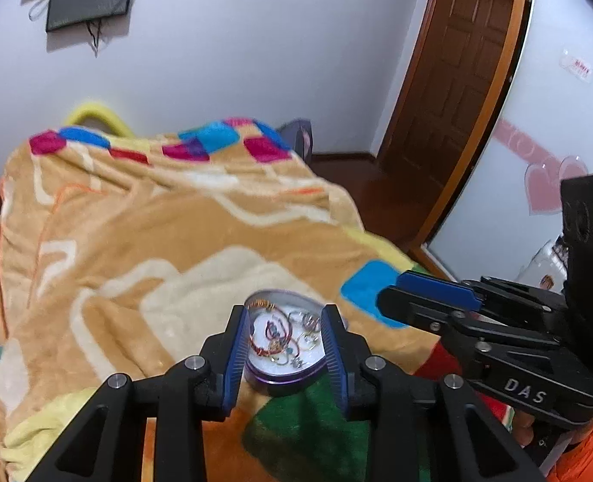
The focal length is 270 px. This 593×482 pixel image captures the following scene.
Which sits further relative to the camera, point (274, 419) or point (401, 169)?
point (401, 169)

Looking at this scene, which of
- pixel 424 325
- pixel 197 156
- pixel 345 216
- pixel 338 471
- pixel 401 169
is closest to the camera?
pixel 424 325

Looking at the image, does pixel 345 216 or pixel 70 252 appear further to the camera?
pixel 345 216

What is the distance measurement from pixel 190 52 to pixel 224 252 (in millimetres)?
1213

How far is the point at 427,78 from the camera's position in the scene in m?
1.52

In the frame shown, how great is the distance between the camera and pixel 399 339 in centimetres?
26.4

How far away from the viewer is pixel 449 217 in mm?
1137

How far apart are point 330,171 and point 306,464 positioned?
1914 millimetres

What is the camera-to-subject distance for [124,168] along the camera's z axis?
1.464ft

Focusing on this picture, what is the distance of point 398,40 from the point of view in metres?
1.48

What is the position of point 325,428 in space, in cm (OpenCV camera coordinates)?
(2.7, 15.9, 18.4)

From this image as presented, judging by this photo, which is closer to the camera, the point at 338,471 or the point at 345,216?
the point at 338,471

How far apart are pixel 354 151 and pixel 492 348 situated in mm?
2227

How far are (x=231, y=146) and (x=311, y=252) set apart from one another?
1.478 ft

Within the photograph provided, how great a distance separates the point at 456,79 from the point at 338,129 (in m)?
0.99

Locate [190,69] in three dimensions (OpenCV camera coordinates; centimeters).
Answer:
(-51.4, -85.6, 102.9)

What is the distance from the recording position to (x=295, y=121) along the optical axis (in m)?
1.41

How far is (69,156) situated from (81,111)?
0.81 metres

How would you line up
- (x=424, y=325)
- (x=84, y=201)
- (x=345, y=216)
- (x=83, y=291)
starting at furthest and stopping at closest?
(x=345, y=216) → (x=84, y=201) → (x=83, y=291) → (x=424, y=325)

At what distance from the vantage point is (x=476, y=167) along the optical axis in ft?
3.12

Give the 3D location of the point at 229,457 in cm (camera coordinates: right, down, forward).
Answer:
(-4.7, 15.8, 14.0)

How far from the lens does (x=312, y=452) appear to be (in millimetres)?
164

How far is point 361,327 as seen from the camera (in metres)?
0.27
